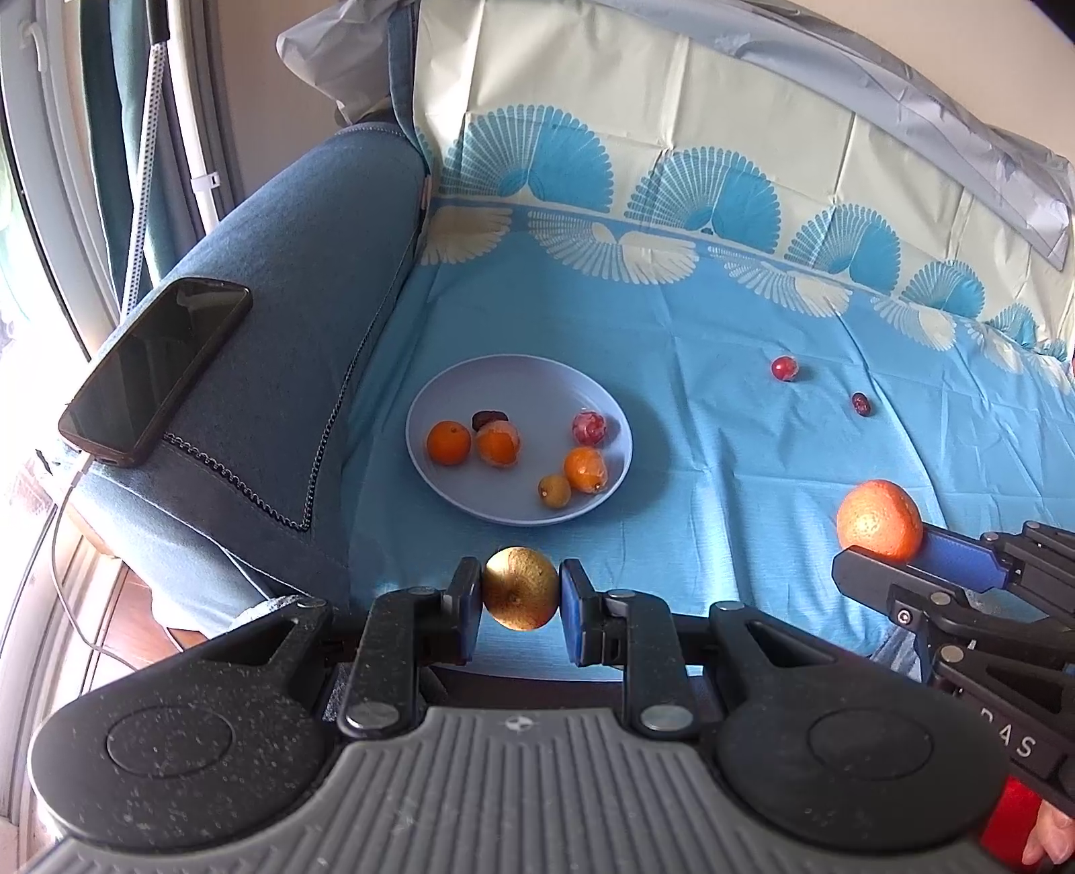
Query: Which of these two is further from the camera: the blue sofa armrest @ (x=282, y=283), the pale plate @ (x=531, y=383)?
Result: The pale plate.
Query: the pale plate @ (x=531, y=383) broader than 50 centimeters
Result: No.
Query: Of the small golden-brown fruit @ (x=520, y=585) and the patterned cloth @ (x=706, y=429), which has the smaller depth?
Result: The small golden-brown fruit.
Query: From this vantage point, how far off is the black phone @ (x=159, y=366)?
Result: 25.3 centimeters.
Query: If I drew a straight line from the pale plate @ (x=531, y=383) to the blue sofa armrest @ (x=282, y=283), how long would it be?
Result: 25.7 centimeters.
